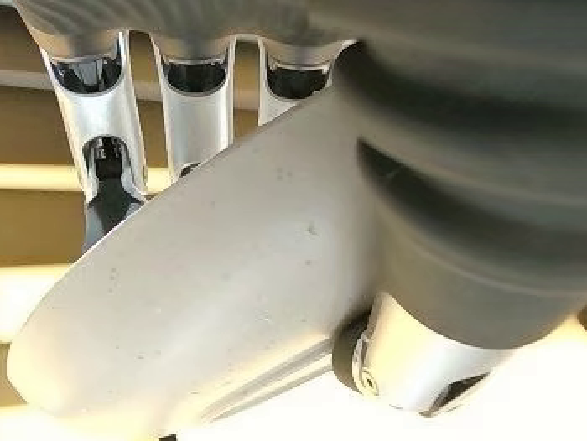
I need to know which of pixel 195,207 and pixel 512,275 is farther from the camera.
Pixel 195,207.

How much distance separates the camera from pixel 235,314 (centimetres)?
About 9.6 cm.

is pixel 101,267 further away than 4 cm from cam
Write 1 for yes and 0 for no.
1

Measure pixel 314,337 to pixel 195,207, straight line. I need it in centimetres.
About 3.4 cm apart.

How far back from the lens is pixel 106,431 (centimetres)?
Estimated at 11.2 cm.

